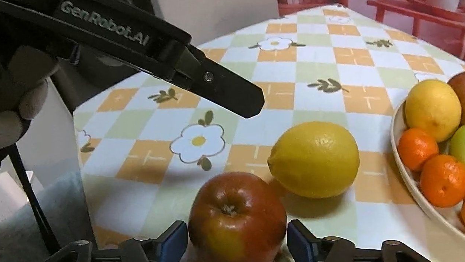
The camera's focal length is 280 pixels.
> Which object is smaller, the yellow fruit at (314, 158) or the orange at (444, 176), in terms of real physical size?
The orange
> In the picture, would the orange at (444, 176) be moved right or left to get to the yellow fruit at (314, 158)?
Left
